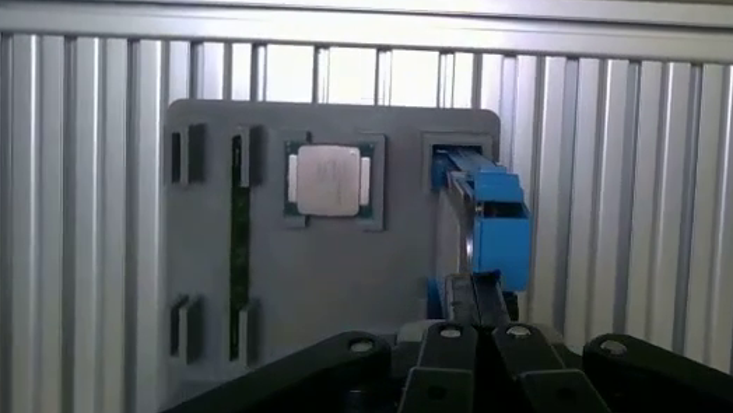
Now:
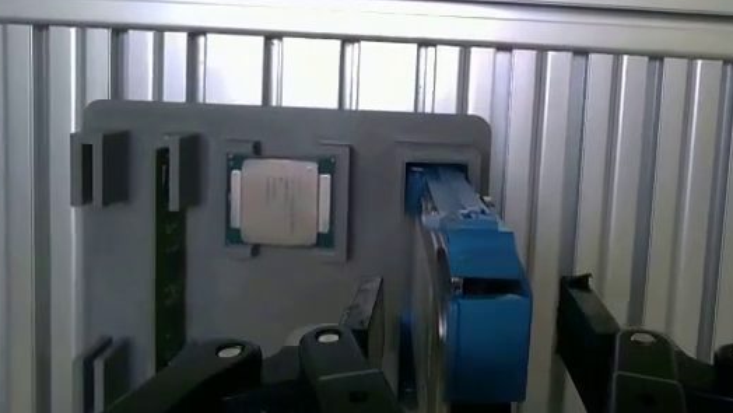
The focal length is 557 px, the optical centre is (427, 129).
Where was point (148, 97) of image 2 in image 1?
[219, 96]
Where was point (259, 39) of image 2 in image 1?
[310, 49]
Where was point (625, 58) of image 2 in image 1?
[610, 61]
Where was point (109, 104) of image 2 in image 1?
[188, 102]
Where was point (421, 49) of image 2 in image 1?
[442, 56]
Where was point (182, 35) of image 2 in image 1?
[247, 46]
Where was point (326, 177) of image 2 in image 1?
[366, 159]
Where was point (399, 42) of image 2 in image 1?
[424, 50]
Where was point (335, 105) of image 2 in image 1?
[371, 102]
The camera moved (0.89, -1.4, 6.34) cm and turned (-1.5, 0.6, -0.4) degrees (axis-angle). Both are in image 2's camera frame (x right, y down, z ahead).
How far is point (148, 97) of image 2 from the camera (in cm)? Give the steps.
In image 1: (219, 96)
Lens distortion: small
With the camera's turn undone = (219, 96) rotated by (1.5, -0.6, 0.4) degrees = (212, 80)
Parallax in x = 212 - 148 = 64 px
Pixels from centre = 212 - 427 = -215 px
Depth = (focal length · move right - pixels from centre · move ahead) / parallax = (557 · 0.89 - (-215) · 6.34) / 64 = (495.73 - (-1363.1)) / 64 = 1858.83 / 64 = 29.0 cm
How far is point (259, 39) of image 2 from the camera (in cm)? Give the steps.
In image 1: (310, 49)
Lens distortion: small
With the camera's turn undone = (310, 49) rotated by (1.5, -0.6, 0.4) degrees = (304, 33)
Parallax in x = 304 - 259 = 45 px
Pixels from centre = 304 - 427 = -123 px
Depth = (focal length · move right - pixels from centre · move ahead) / parallax = (557 · 0.89 - (-123) · 6.34) / 45 = (495.73 - (-779.82)) / 45 = 1275.55 / 45 = 28.3 cm
